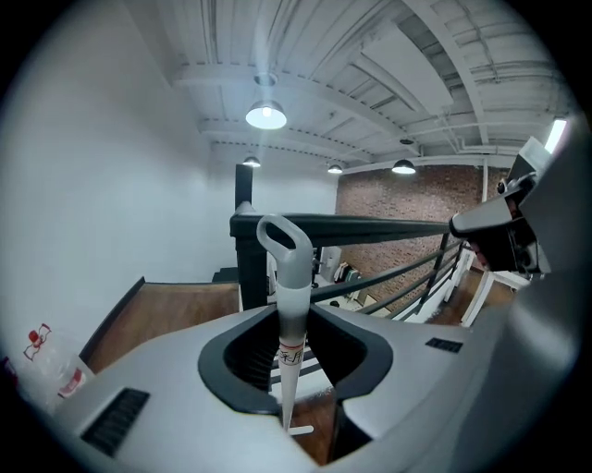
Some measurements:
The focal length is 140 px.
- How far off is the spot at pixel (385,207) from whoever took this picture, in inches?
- roughly 189.1 inches
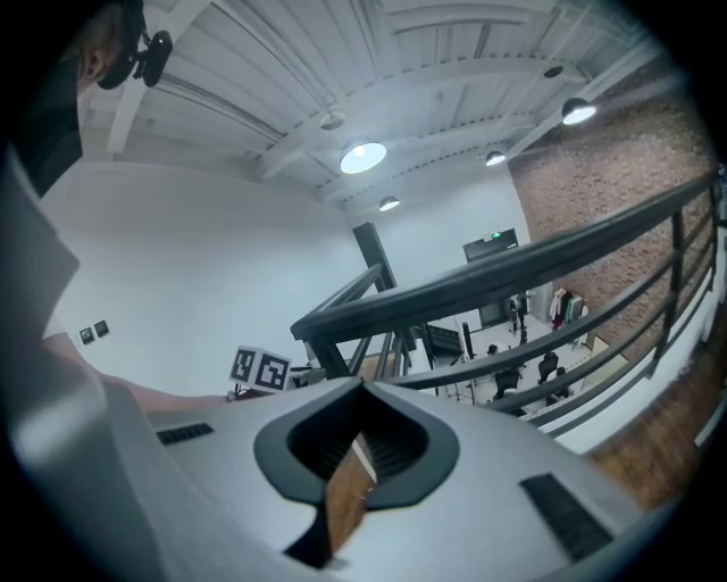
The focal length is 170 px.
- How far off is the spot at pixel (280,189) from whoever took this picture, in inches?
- roughly 102.5 inches
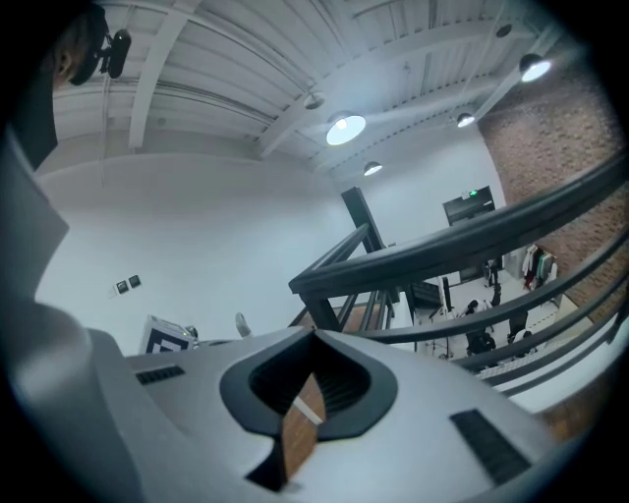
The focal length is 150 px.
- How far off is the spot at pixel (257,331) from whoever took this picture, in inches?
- roughly 65.1 inches
